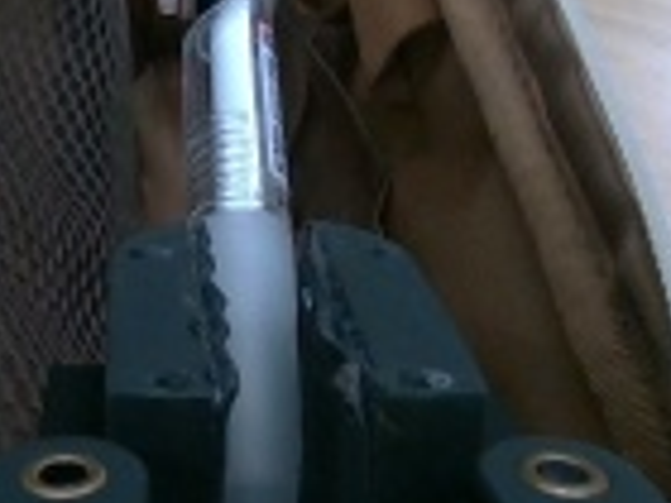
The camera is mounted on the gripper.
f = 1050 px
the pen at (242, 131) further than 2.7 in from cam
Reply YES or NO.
YES
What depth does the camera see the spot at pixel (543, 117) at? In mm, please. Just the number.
142
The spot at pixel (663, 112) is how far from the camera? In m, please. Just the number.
0.290
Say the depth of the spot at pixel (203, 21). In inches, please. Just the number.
5.1
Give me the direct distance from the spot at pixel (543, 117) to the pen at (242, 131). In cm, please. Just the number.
4.6
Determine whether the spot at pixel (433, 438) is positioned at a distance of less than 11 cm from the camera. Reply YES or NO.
YES
